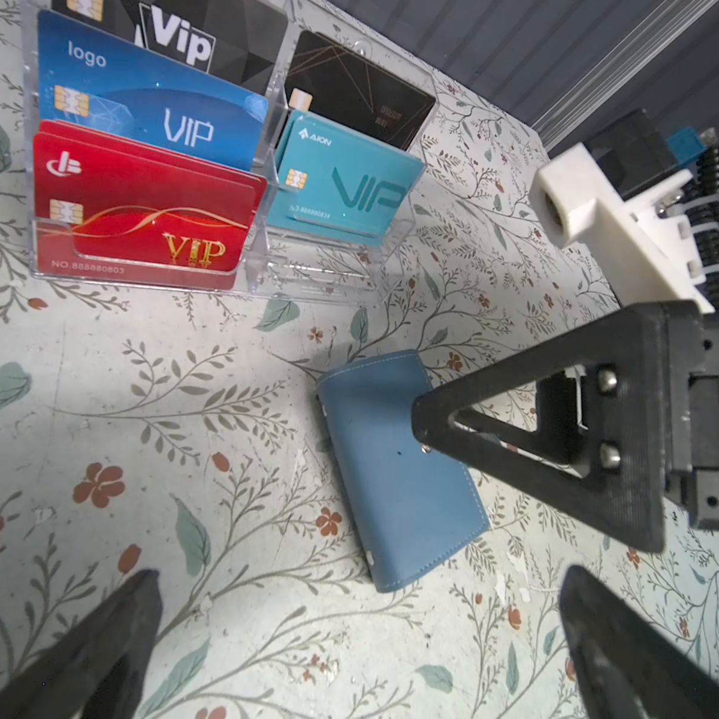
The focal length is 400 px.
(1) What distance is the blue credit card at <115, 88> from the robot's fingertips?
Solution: Roughly 0.192m
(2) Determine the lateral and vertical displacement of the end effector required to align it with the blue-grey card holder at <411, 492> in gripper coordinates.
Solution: Right: 0.030m, then down: 0.064m
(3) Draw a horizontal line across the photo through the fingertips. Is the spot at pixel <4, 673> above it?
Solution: No
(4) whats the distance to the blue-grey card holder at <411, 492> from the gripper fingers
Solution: Roughly 0.120m
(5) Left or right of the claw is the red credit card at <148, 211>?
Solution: Left
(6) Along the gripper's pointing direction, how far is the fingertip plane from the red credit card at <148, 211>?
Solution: Roughly 0.128m
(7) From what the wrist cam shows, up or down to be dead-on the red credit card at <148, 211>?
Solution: Up
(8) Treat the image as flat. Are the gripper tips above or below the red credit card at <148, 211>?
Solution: Below
